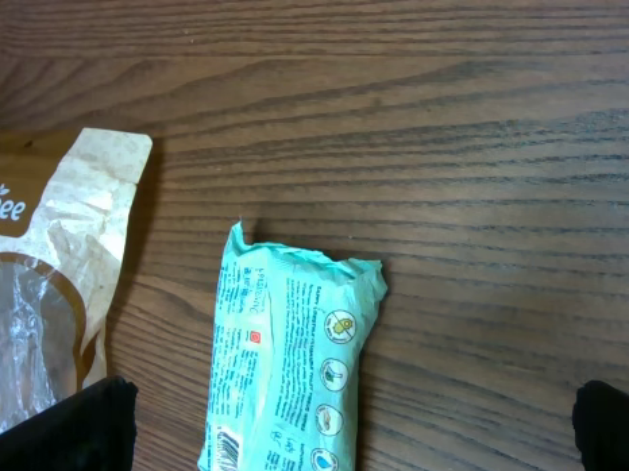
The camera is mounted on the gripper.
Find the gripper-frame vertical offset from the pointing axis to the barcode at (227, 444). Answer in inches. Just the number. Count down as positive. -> 3.6
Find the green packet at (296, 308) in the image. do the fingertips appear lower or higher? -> lower
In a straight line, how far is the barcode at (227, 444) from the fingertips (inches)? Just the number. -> 5.0
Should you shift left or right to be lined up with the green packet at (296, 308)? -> left
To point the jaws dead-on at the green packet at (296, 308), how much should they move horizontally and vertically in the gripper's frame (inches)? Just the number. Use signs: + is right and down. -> [-1.1, 1.0]
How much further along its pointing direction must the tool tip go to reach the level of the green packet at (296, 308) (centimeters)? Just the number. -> 7.6
